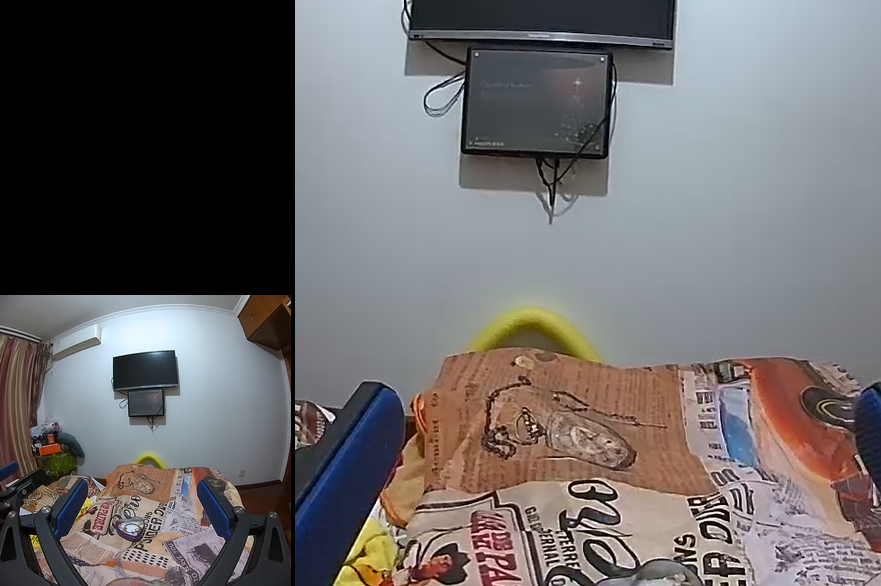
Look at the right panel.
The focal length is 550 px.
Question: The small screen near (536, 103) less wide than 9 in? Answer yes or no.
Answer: No.

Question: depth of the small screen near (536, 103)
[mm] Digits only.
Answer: 1422

